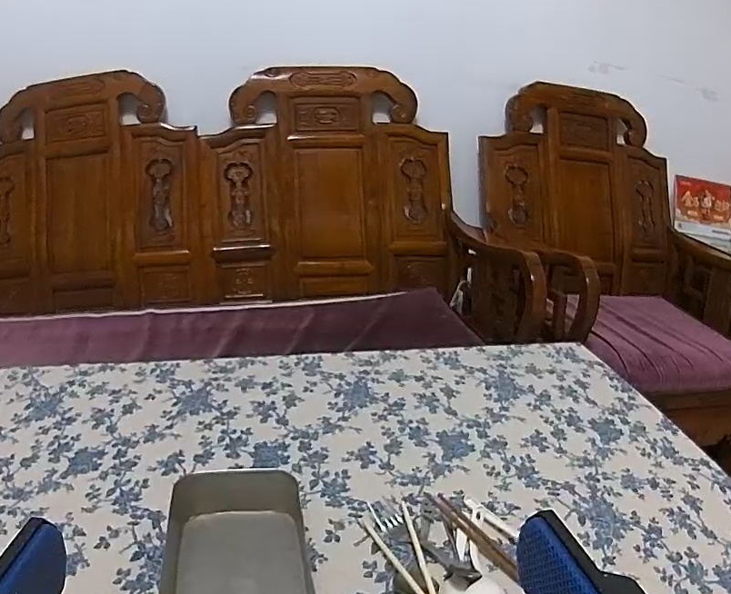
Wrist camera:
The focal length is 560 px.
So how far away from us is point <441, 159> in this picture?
1.58 m.

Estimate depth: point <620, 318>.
1.43 m.

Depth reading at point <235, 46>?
1.45 m.

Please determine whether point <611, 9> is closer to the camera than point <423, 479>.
No.

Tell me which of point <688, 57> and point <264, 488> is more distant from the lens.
Point <688, 57>.

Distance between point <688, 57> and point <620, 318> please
1.07 m.

